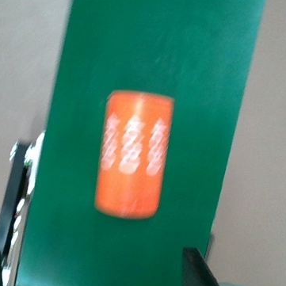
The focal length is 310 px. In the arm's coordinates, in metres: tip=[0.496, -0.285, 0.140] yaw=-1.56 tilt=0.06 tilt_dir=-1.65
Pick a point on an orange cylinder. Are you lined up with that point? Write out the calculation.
Orange cylinder: pixel (132, 152)
Where the gripper would land: (94, 208)
Offset right in the picture ≈ 0.030 m
Offset up in the picture ≈ 0.047 m
Picture right, in the arm's axes = (cos(yaw), sin(yaw)) = (cos(-1.56), sin(-1.56)) = (0.011, -1.000)
Picture up, in the arm's axes = (-sin(yaw), cos(yaw)) = (1.000, 0.011)
Move = offset right * picture right + offset up * picture up = 0.030 * (0.011, -1.000) + 0.047 * (1.000, 0.011) = (0.047, -0.029) m
Target = tip + move = (0.496, -0.285) + (0.047, -0.029) = (0.543, -0.314) m
Distance to move = sqrt(0.047^2 + (-0.029)^2) = 0.055 m
Lined up (within 0.02 m)? 0.055 >= 0.02, so no
